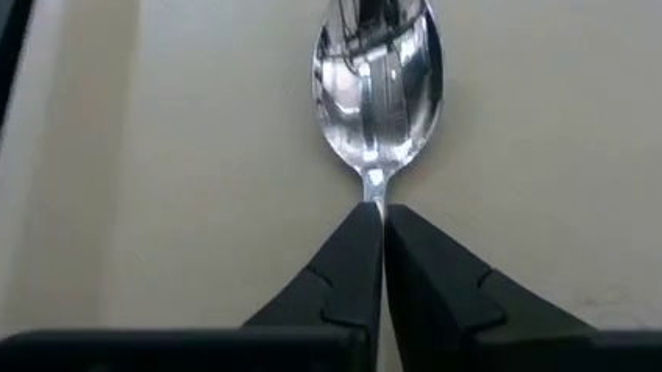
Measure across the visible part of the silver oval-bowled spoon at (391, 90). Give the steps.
Actual span: about 3.3 cm
Endpoints: (313, 90), (442, 90)
Apparent span = 442 - 313 = 129 px
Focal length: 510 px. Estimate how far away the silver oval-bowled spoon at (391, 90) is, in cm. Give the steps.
Depth = focal length * actual span / apparent span = 510 * 3.3 / 129 = 13.0 cm
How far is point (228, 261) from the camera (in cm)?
12.5
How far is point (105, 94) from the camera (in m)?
0.146
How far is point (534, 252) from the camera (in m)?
0.116
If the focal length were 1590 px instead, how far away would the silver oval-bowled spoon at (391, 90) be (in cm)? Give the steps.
Depth = focal length * actual span / apparent span = 1590 * 3.3 / 129 = 40.7 cm
